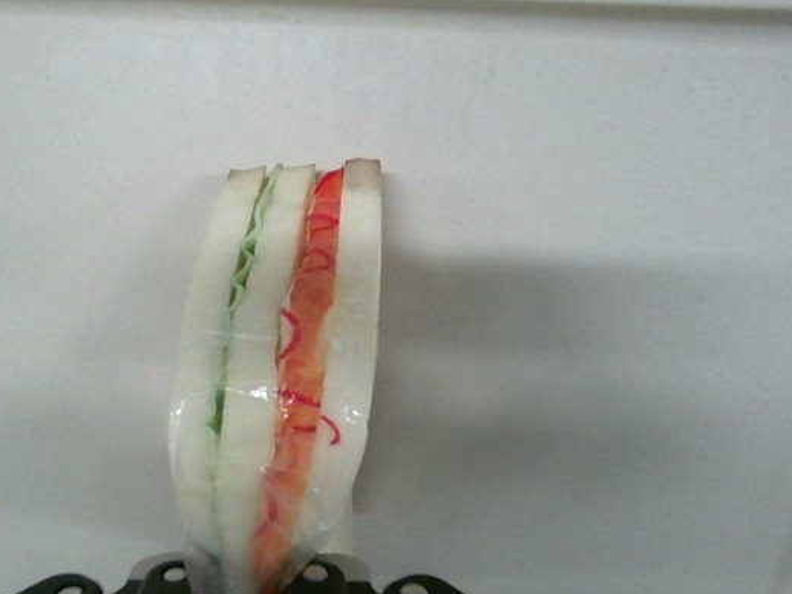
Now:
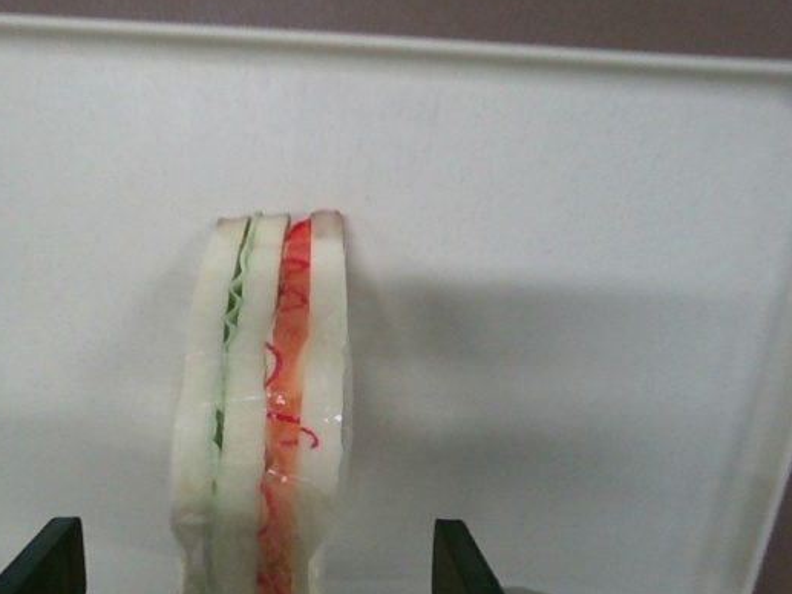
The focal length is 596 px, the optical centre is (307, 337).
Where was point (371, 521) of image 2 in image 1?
[415, 523]
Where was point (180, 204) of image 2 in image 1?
[205, 180]
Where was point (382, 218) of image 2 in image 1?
[429, 192]
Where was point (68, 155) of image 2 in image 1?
[82, 128]
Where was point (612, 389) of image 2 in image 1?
[684, 380]
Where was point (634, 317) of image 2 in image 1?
[712, 300]
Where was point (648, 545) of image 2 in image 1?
[720, 550]
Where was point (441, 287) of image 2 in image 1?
[495, 268]
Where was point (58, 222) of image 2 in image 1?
[74, 202]
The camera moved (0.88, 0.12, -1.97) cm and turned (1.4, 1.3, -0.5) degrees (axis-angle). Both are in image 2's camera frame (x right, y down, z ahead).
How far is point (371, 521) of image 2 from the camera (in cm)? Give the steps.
Same point in image 1: (415, 523)
Lens distortion: small
Corrected for the turn = (415, 523) rotated by (-1.4, -1.3, 0.5) degrees = (400, 539)
Parallax in x = 400 - 371 = 29 px
Pixels from centre = 400 - 307 = 93 px
Depth = (focal length × move right - pixels from centre × move ahead) / parallax = (596 × 0.88 - 93 × (-1.97)) / 29 = (524.48 - (-183.21)) / 29 = 707.69 / 29 = 24.4 cm
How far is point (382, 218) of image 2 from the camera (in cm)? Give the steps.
Same point in image 1: (429, 192)
Lens distortion: small
Corrected for the turn = (429, 192) rotated by (-1.4, -1.3, 0.5) degrees = (416, 209)
Parallax in x = 416 - 382 = 34 px
Pixels from centre = 416 - 307 = 109 px
Depth = (focal length × move right - pixels from centre × move ahead) / parallax = (596 × 0.88 - 109 × (-1.97)) / 34 = (524.48 - (-214.73)) / 34 = 739.21 / 34 = 21.7 cm
